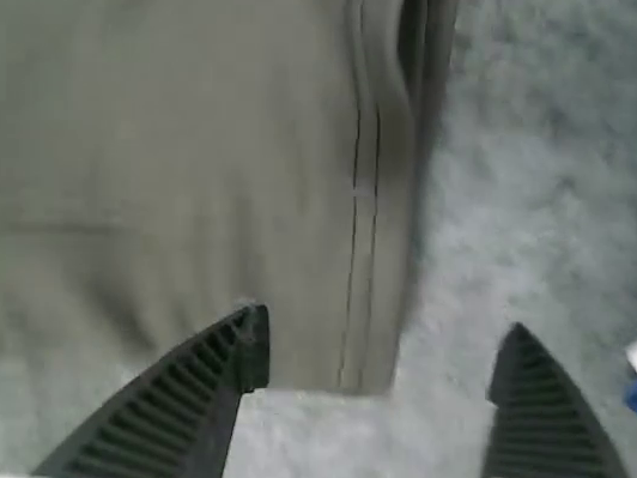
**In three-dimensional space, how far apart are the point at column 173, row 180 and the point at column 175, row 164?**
Around 0.6 cm.

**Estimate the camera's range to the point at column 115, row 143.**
Around 21.2 cm.

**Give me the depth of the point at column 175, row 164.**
Around 21.1 cm.

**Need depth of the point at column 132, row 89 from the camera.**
Around 20.7 cm.

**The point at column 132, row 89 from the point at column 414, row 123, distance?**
Around 10.9 cm.

